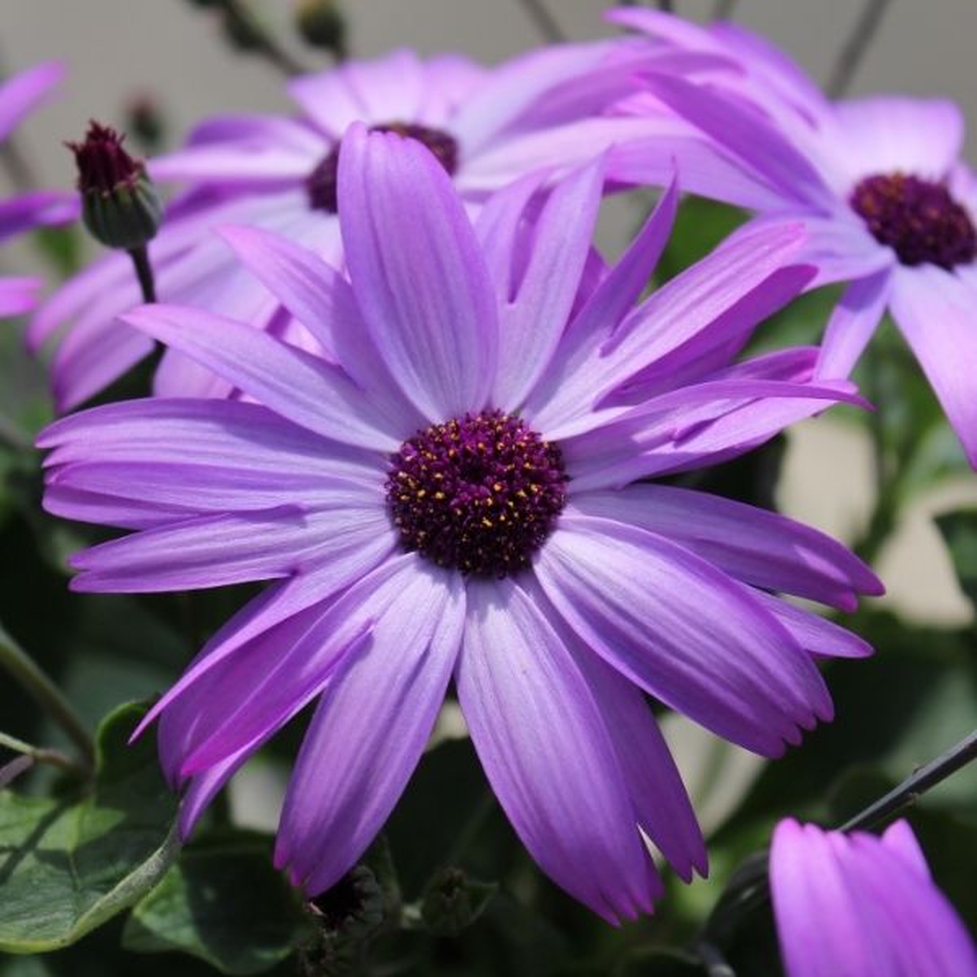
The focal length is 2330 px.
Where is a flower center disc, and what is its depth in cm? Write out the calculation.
Pixel: (477, 494)
Edges: (388, 500), (565, 484)
Apparent size = sqrt((565 - 388)^2 + (500 - 484)^2) = 178 px
Actual size ≈ 1.4 cm
Depth = focal length * actual size / apparent size = 2330 * 1.4 / 178 = 18.3 cm
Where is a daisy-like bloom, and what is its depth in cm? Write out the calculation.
Pixel: (471, 516)
Edges: (54, 425), (862, 647)
Apparent size = sqrt((862 - 54)^2 + (647 - 425)^2) = 838 px
Actual size ≈ 6.1 cm
Depth = focal length * actual size / apparent size = 2330 * 6.1 / 838 = 17.0 cm
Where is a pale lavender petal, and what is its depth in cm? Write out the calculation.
Pixel: (549, 753)
Edges: (474, 583), (624, 915)
Apparent size = sqrt((624 - 474)^2 + (915 - 583)^2) = 364 px
Actual size ≈ 2.5 cm
Depth = focal length * actual size / apparent size = 2330 * 2.5 / 364 = 16.0 cm
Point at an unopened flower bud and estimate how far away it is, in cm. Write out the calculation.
Pixel: (114, 191)
Edges: (90, 124), (137, 246)
Apparent size = sqrt((137 - 90)^2 + (246 - 124)^2) = 131 px
Actual size ≈ 1.0 cm
Depth = focal length * actual size / apparent size = 2330 * 1.0 / 131 = 17.8 cm
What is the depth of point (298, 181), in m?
0.216
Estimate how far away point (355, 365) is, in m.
0.180
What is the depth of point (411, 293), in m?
0.177
